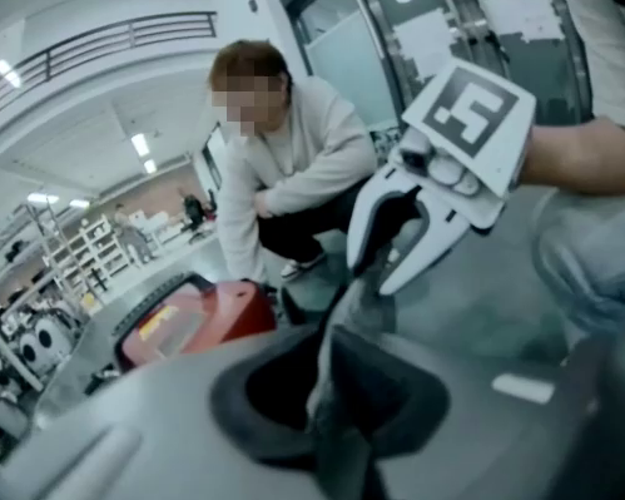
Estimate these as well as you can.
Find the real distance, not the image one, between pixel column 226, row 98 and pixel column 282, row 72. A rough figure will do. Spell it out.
One hundred sixty-two millimetres.
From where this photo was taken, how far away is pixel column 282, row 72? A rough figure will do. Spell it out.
Three hundred sixty-four millimetres.
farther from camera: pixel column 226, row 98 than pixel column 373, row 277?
Yes.
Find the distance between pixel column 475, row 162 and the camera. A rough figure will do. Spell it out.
Eighty-six millimetres.
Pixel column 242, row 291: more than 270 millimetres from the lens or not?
No.
